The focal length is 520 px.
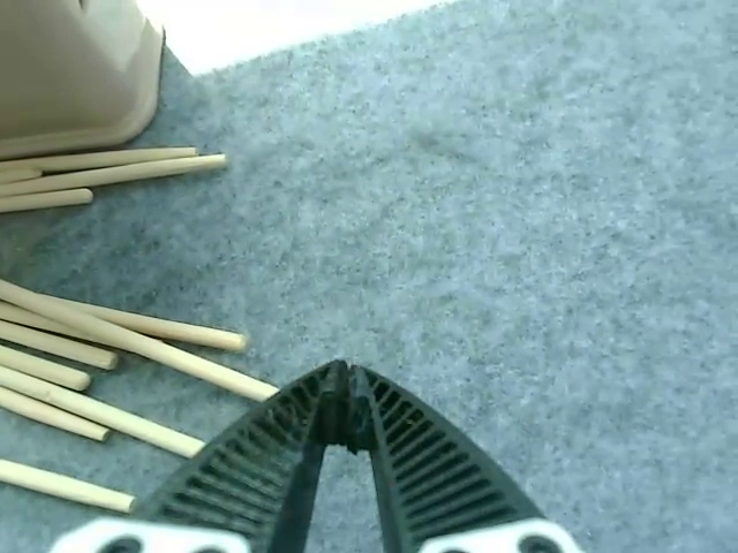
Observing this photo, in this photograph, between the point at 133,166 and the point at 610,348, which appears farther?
the point at 133,166

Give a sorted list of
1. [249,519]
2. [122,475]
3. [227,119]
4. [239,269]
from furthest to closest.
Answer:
[227,119]
[239,269]
[122,475]
[249,519]

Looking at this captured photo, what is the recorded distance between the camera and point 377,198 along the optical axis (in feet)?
0.610

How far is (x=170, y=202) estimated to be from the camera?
0.192 metres

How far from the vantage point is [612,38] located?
206mm

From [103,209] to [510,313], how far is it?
151mm

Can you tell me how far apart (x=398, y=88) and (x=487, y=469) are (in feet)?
0.519

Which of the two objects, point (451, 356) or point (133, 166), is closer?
point (451, 356)

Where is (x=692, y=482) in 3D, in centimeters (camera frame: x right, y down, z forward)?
(8.7, 5.7, 14.5)

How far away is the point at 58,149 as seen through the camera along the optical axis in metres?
0.199

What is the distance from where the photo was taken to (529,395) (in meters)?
0.157

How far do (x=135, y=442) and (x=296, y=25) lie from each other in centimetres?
17.3

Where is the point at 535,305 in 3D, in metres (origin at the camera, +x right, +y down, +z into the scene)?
(0.049, 0.009, 0.167)

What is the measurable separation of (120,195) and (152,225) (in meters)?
0.020

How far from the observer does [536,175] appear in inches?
7.29

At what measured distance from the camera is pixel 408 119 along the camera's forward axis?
0.198 metres

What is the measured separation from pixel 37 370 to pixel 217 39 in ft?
0.482

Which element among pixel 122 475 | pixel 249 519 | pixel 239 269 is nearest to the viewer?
pixel 249 519

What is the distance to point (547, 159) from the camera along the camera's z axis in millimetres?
187

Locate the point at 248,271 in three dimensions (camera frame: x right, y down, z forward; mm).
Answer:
(-46, -2, 179)

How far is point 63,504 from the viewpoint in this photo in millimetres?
154

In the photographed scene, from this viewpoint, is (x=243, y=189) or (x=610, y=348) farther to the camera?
(x=243, y=189)

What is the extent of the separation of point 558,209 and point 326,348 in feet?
0.303
